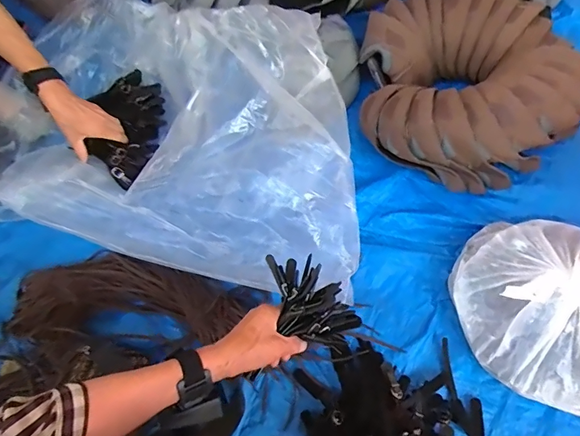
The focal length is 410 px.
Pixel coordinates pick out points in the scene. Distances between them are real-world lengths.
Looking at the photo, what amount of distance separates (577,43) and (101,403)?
1.007m

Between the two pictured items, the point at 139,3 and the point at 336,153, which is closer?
the point at 336,153

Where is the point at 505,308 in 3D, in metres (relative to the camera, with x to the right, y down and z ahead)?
(0.335, 0.140, 0.605)

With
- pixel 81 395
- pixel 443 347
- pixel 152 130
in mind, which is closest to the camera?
pixel 81 395

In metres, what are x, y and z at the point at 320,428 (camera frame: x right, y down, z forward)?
(0.049, 0.324, 0.614)

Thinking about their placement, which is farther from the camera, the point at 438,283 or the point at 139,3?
the point at 139,3

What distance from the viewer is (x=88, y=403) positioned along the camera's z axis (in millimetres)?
363

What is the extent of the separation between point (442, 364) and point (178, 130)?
0.604 m

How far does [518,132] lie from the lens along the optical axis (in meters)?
0.613

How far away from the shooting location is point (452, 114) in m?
0.612

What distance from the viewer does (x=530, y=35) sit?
70.0cm

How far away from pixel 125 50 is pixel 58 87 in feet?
0.792

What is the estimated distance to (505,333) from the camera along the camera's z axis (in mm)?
580

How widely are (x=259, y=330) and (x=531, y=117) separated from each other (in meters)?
0.514

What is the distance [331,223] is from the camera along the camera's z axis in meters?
0.682

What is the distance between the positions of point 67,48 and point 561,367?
105.6cm

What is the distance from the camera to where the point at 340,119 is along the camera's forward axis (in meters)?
0.727

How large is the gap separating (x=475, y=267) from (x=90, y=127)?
2.360 ft

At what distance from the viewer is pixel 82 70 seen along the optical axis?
884mm

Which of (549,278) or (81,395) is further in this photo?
(549,278)

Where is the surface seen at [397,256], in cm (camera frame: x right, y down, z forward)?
(19.3, 6.9, 71.3)

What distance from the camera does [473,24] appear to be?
2.291 feet

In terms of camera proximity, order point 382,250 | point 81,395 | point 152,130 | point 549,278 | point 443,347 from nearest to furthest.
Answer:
1. point 81,395
2. point 549,278
3. point 443,347
4. point 382,250
5. point 152,130
